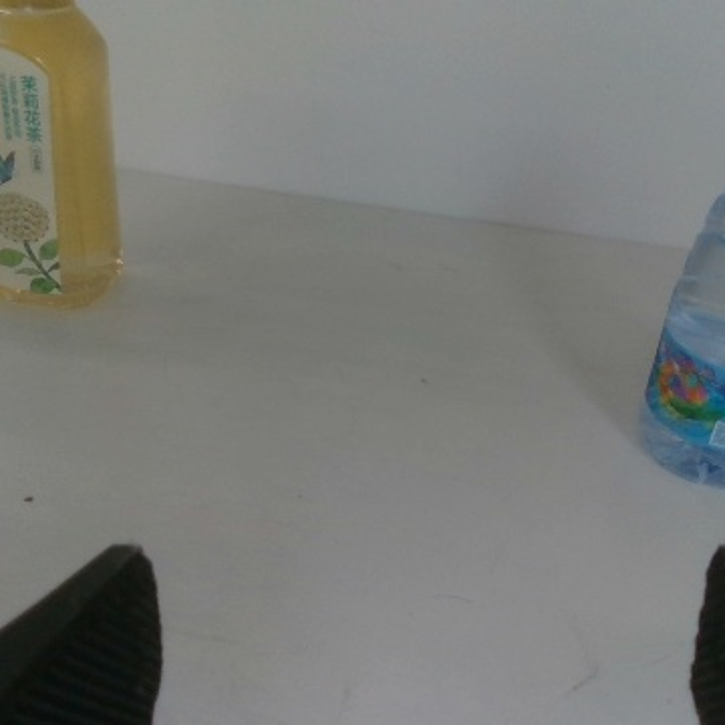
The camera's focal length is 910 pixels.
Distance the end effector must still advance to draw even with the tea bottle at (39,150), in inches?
Approximately 12.7 in.

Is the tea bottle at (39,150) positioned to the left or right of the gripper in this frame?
Left for the tea bottle at (39,150).

